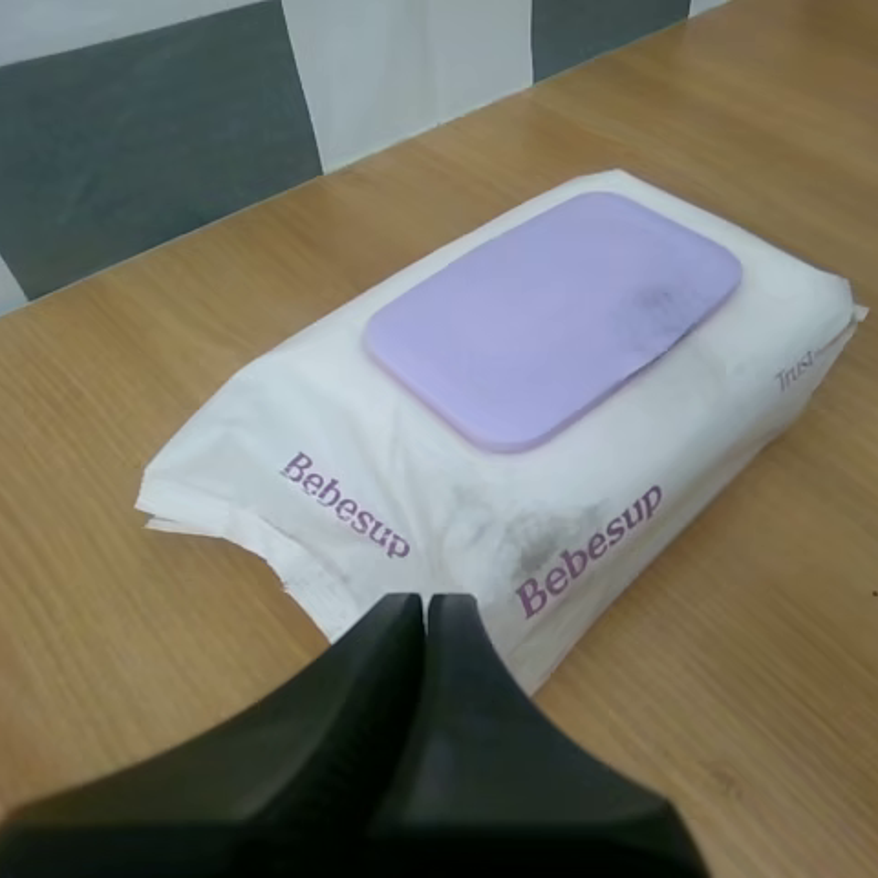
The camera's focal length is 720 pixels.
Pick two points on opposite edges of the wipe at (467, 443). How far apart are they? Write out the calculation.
Actual span ≈ 17.9 cm
Endpoints: (307, 611), (694, 207)
Apparent span = √((694 - 307)² + (611 - 207)²) = 559 px
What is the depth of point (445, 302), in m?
0.204
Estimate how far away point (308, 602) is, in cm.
19.3
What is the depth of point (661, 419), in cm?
18.9
